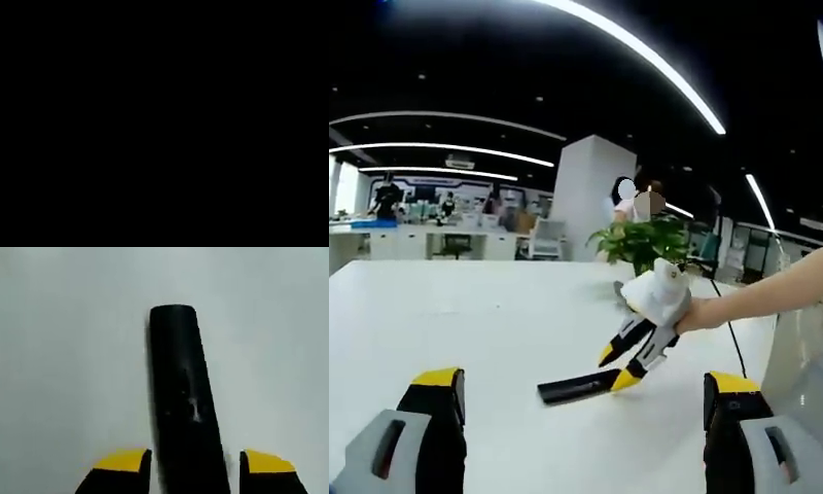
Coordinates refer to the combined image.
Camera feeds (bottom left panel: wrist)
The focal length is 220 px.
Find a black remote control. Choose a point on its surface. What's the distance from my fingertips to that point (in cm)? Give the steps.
Where the fingertips would meet: pixel (209, 433), depth ≈ 12.8 cm
Black remote control: pixel (186, 401), depth ≈ 13.4 cm
Ahead = object depth - fingertip depth = 13.4 - 12.8 = 0.6 cm
Right of the fingertips ≈ -1.5 cm
Down from the fingertips ≈ -2.0 cm
Straight-line distance = √(ahead² + right² + down²) = √(0.6² + (-1.5)² + (-2.0)²) = 2.6 cm
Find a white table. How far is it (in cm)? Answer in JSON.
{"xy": [326, 338], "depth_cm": 20.1}
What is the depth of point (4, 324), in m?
0.157
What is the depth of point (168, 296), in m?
0.198
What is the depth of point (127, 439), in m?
0.132
